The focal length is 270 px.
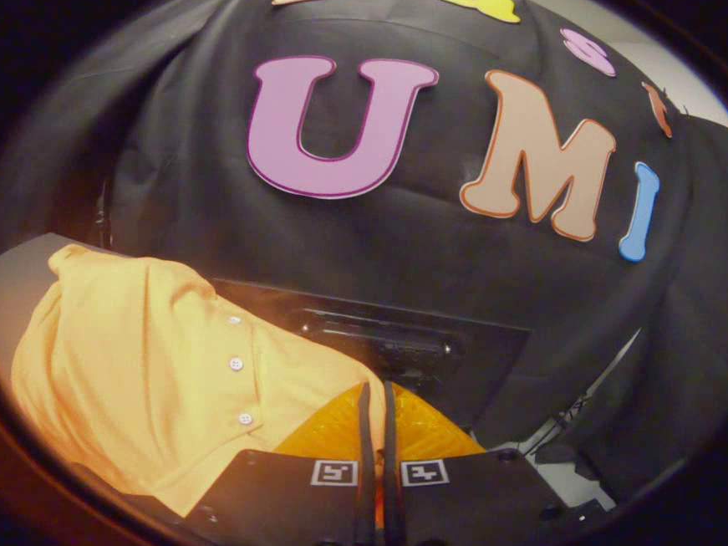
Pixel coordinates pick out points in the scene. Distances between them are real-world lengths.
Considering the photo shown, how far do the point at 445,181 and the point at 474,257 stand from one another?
15.4 centimetres

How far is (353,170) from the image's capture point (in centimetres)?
38.6

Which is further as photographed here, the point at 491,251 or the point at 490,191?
the point at 491,251

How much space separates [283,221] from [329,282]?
5.70 inches

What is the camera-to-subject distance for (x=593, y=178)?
1.119 feet

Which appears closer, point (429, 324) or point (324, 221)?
point (429, 324)

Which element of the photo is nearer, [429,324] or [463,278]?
[429,324]

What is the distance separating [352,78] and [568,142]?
1.233 ft

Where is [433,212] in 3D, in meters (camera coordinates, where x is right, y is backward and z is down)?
(0.106, -0.406, -0.108)

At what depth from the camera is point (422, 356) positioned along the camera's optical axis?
0.837ft

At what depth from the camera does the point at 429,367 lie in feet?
0.854

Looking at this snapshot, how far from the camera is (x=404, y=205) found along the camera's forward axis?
1.333 feet

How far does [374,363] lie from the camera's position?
0.255 m

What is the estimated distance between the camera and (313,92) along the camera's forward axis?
339mm

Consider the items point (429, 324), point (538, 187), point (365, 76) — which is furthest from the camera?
point (538, 187)

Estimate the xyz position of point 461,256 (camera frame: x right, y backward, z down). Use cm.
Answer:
(16.2, -43.4, -3.2)

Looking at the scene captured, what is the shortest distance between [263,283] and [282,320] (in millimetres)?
268

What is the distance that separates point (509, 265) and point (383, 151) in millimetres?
304

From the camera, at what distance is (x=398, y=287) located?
0.470 m

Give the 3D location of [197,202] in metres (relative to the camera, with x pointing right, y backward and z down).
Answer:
(-0.323, -0.443, -0.155)

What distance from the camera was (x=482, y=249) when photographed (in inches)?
16.73

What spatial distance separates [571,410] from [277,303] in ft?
4.073

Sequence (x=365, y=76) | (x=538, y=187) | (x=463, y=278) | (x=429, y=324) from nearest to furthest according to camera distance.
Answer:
1. (x=429, y=324)
2. (x=365, y=76)
3. (x=538, y=187)
4. (x=463, y=278)
